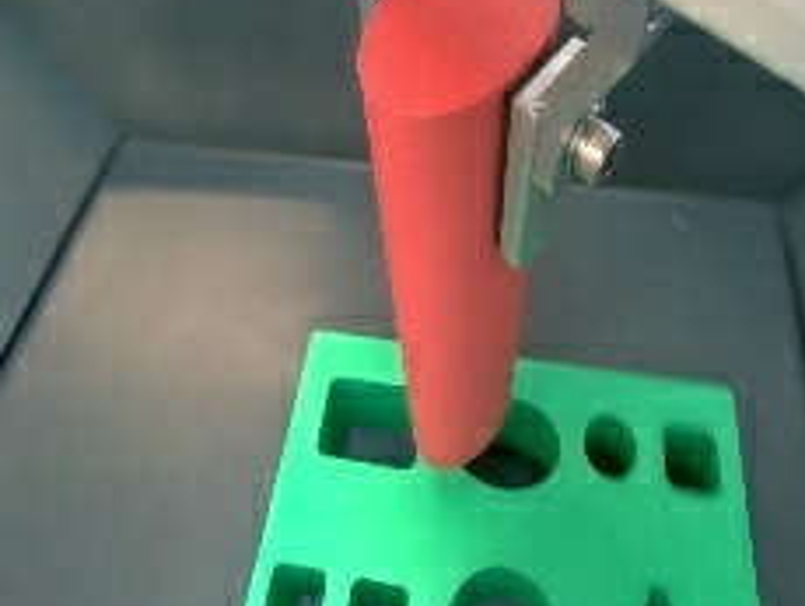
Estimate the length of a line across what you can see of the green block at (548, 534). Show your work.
Real span: about 23.1 cm
Endpoints: (264, 534), (747, 534)
Span in the image = 747 - 264 = 483 px
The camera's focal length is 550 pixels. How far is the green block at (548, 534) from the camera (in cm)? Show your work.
Depth = focal length * real span / span in the image = 550 * 23.1 / 483 = 26.3 cm
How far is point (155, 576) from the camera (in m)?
0.309
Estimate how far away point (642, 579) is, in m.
0.249
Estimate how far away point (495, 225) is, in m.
0.131
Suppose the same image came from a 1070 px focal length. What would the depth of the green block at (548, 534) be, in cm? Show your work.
Depth = focal length * real span / span in the image = 1070 * 23.1 / 483 = 51.2 cm
